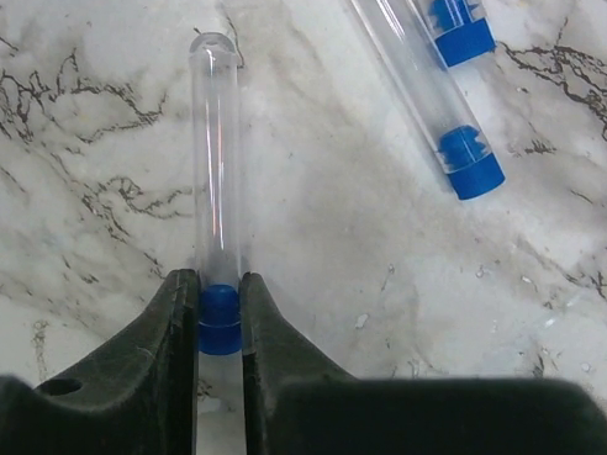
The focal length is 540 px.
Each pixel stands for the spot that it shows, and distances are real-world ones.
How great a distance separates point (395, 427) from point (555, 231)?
0.455 feet

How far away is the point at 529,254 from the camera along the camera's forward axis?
15.6 centimetres

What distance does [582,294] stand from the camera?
15.9 centimetres

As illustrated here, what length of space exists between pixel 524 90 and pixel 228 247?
0.090 metres

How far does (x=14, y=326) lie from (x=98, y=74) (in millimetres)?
79

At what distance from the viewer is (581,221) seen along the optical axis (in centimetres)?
15.5

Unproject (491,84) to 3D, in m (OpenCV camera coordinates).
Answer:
(0.049, -0.038, 0.148)

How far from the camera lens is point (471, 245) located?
155 mm

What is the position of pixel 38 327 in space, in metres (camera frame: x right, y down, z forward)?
(-0.080, 0.030, 0.153)

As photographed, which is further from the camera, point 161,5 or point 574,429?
point 161,5

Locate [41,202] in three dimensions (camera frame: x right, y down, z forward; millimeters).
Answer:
(-76, -7, 147)

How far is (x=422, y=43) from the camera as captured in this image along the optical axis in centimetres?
14.1

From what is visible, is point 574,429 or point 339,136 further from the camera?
point 339,136

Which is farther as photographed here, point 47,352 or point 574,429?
point 47,352

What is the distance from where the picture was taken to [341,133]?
0.148 metres

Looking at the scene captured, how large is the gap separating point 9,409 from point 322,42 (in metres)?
0.129

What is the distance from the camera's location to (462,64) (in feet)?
0.483

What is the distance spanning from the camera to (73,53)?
5.55 inches

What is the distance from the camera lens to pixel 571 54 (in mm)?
148

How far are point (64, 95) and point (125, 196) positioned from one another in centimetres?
3.3
